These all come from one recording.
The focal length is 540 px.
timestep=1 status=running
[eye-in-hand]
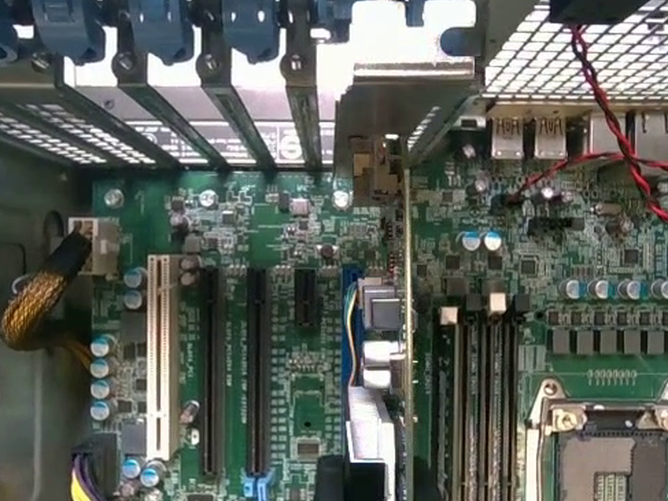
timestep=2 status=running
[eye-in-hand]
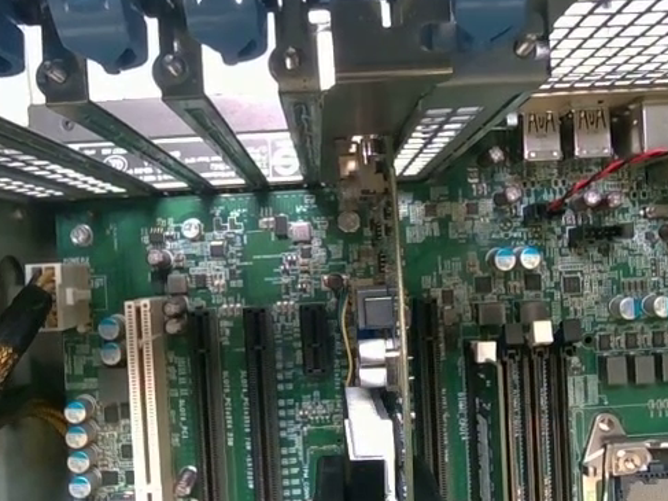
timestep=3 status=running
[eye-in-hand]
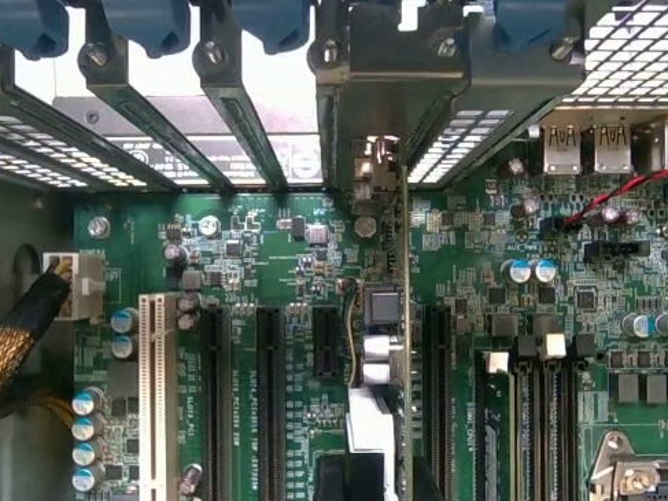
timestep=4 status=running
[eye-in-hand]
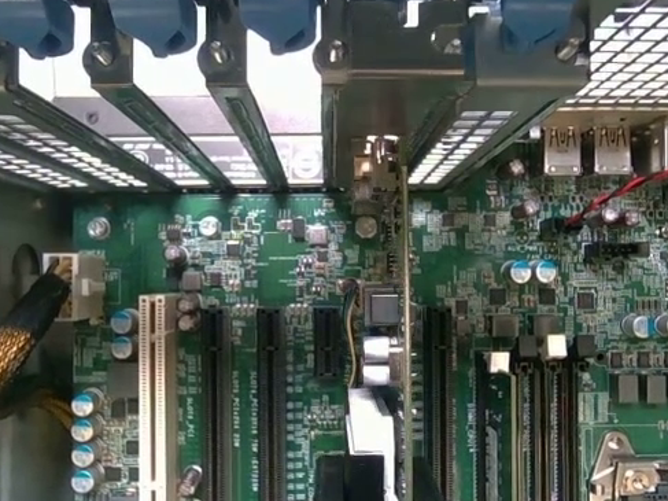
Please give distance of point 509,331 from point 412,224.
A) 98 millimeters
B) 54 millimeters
B
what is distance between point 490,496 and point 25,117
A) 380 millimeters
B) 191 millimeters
B
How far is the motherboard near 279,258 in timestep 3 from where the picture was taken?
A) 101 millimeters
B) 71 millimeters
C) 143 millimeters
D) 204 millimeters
D
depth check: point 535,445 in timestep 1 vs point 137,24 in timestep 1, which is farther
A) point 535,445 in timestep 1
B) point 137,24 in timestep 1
A
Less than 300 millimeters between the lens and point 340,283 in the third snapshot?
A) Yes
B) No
A
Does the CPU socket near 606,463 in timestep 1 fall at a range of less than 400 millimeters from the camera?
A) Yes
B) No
A
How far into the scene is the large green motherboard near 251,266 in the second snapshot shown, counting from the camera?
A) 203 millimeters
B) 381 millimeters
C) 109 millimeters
A
